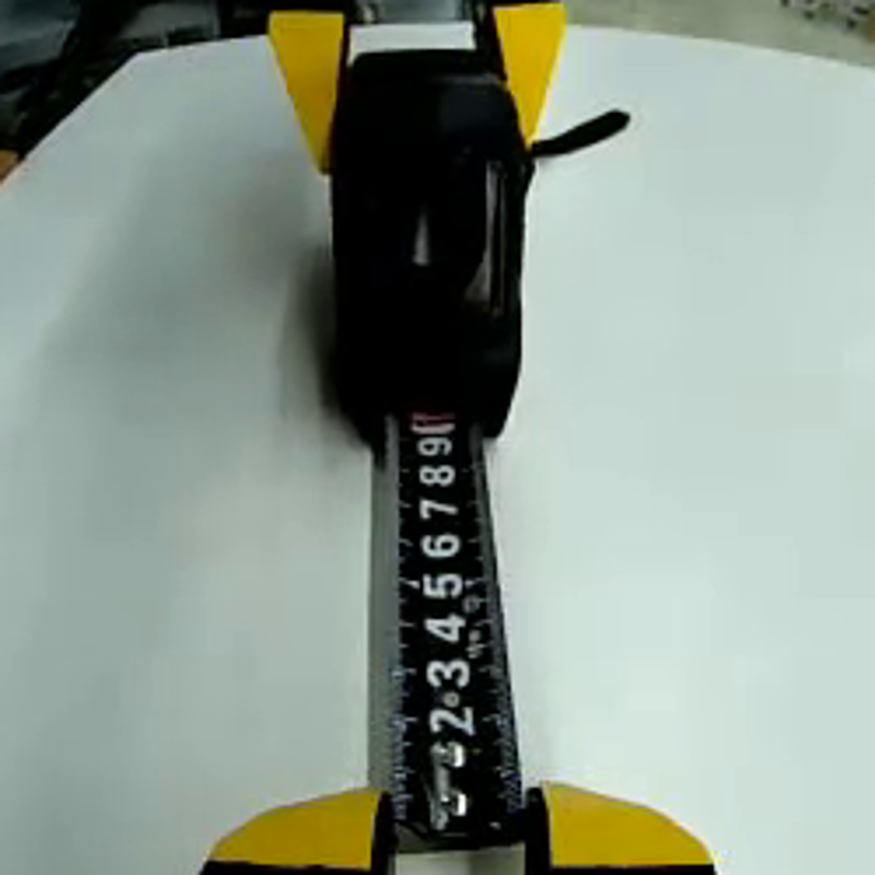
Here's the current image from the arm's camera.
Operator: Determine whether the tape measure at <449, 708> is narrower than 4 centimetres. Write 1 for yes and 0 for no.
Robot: 1
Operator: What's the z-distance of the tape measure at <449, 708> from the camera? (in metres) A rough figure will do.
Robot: 0.13
